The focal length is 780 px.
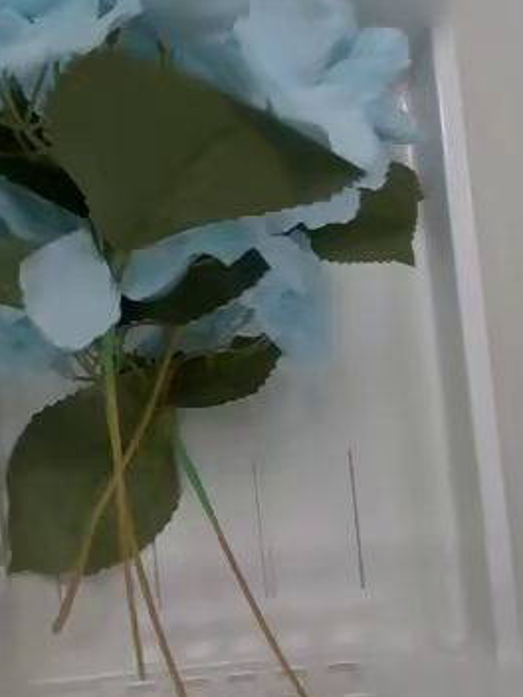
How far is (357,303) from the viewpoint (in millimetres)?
423

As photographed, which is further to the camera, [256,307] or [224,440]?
[224,440]

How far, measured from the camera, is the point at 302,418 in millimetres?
413

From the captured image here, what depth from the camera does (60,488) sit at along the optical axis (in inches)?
14.74

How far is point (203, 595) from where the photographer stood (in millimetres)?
396

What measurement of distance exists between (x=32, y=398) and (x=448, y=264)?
0.731 feet

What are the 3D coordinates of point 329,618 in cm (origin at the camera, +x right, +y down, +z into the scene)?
(3.6, 14.2, 40.2)

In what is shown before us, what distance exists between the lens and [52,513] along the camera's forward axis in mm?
374

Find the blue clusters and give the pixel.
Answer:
(147, 34)

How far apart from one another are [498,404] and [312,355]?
116 millimetres

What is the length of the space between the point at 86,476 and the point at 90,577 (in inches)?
2.30

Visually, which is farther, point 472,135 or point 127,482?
point 472,135

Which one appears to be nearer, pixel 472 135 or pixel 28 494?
pixel 28 494

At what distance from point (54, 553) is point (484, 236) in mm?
287

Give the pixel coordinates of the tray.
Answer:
(474, 567)

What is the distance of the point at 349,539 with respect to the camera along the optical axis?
408mm

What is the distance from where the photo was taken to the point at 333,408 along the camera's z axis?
1.363 feet

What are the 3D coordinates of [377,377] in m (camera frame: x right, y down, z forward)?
(0.060, 0.016, 0.420)

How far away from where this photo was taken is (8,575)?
38.1 cm
